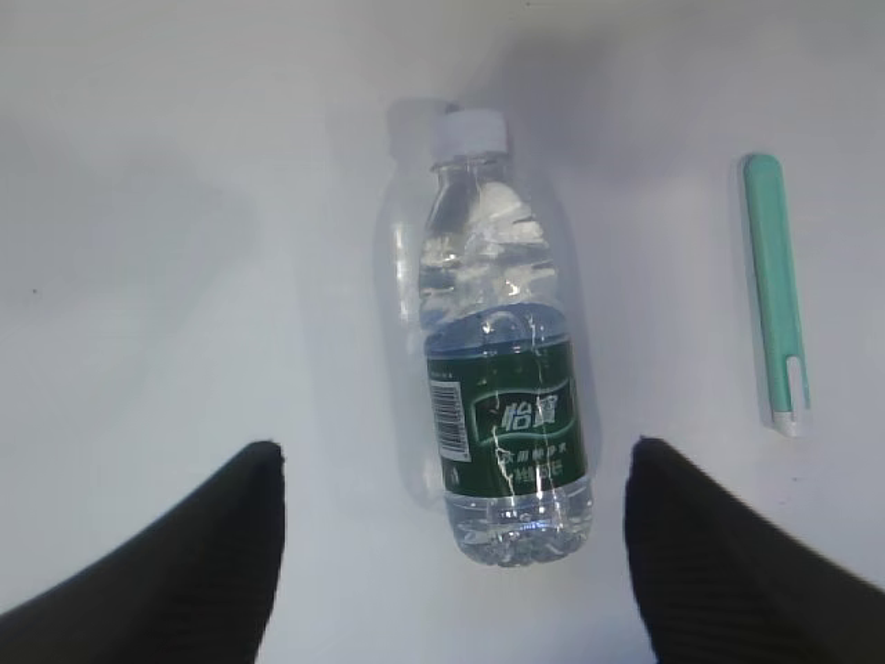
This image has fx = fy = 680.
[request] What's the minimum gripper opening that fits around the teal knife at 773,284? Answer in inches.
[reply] 0.6 in, roughly.
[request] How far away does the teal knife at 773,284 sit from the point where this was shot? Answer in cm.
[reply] Around 31.1 cm.
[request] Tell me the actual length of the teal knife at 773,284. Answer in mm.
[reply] About 131 mm.
